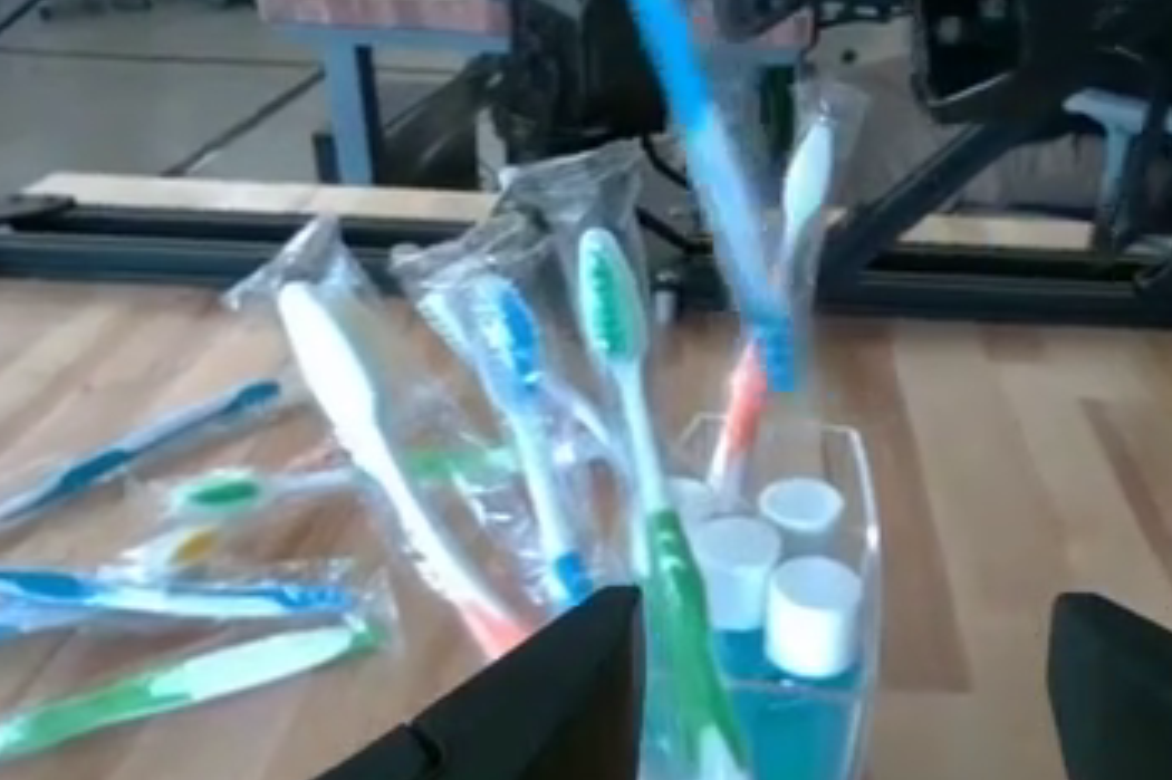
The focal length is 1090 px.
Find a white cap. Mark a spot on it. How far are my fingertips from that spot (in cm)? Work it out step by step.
Where the fingertips would meet: pixel (847, 655), depth: about 11.0 cm
White cap: pixel (818, 590), depth: about 25.6 cm
Forward = object depth - fingertip depth = 25.6 - 11.0 = 14.6 cm
Right of the fingertips: about 0.7 cm
Down from the fingertips: about 1.0 cm
Total distance = sqrt(forward^2 + right^2 + down^2) = sqrt(14.6^2 + 0.7^2 + 1.0^2) = 14.7 cm
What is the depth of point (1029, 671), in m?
0.379
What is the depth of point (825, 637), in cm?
25.2
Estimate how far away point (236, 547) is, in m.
0.416
